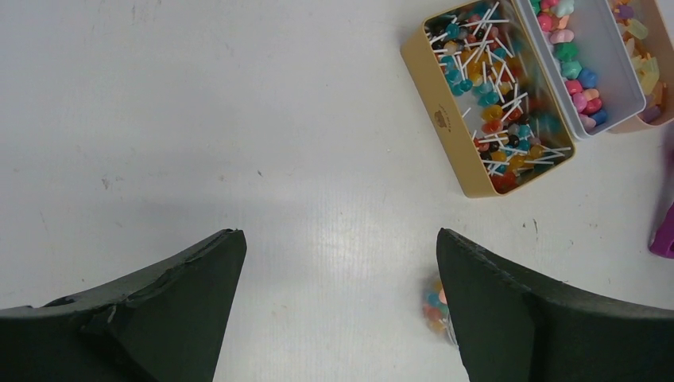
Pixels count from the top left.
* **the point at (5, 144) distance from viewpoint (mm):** 293
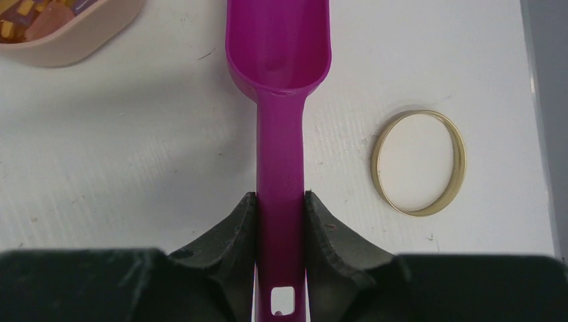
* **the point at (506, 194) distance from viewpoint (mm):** 267
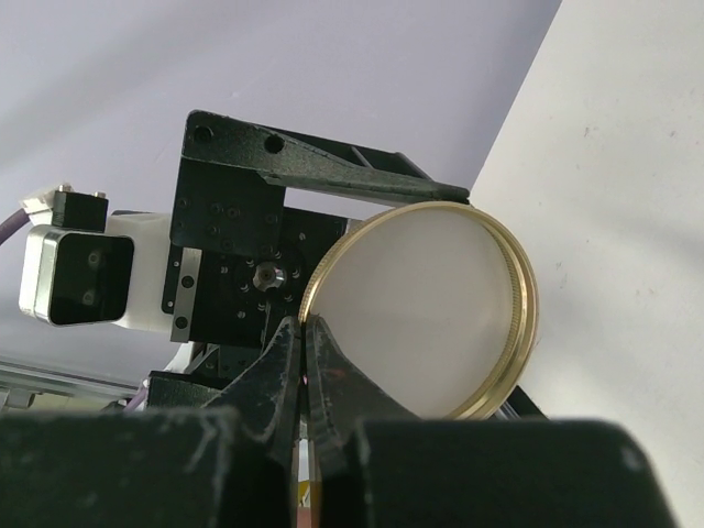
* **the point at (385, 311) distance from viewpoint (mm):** 161
